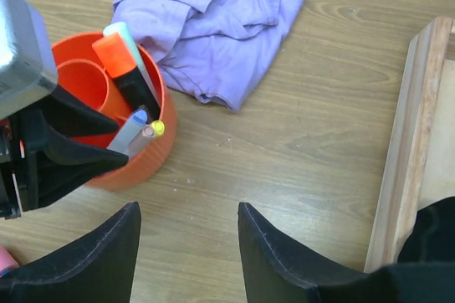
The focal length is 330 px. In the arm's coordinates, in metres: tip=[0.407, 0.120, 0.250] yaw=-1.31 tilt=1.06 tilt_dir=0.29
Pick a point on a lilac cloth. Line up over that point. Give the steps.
Lilac cloth: pixel (212, 23)
Going straight down, the gripper lands at: (209, 222)
Error right in the picture ~ 0.010 m
Error up in the picture ~ 0.223 m
Picture right, in the arm's axes = (cos(yaw), sin(yaw)) = (cos(-1.31), sin(-1.31)) = (0.258, -0.966)
Picture up, in the arm's axes = (-sin(yaw), cos(yaw)) = (0.966, 0.258)
Move = error right * picture right + error up * picture up = 0.010 * (0.258, -0.966) + 0.223 * (0.966, 0.258) = (0.218, 0.048) m
Target = tip + move = (0.407, 0.120) + (0.218, 0.048) = (0.625, 0.168) m
Distance to move = sqrt(0.218**2 + 0.048**2) = 0.223 m
Lined up already (within 0.02 m)? 0.223 >= 0.02, so no
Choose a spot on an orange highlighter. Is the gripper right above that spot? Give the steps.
Orange highlighter: pixel (112, 52)
Going straight down, the gripper lands at: (209, 222)
Error right in the picture ~ -0.074 m
Error up in the picture ~ 0.140 m
Picture right, in the arm's axes = (cos(yaw), sin(yaw)) = (cos(-1.31), sin(-1.31)) = (0.258, -0.966)
Picture up, in the arm's axes = (-sin(yaw), cos(yaw)) = (0.966, 0.258)
Move = error right * picture right + error up * picture up = -0.074 * (0.258, -0.966) + 0.140 * (0.966, 0.258) = (0.116, 0.108) m
Target = tip + move = (0.407, 0.120) + (0.116, 0.108) = (0.523, 0.228) m
Distance to move = sqrt(0.116**2 + 0.108**2) = 0.158 m
Lined up (within 0.02 m)? 0.158 >= 0.02, so no
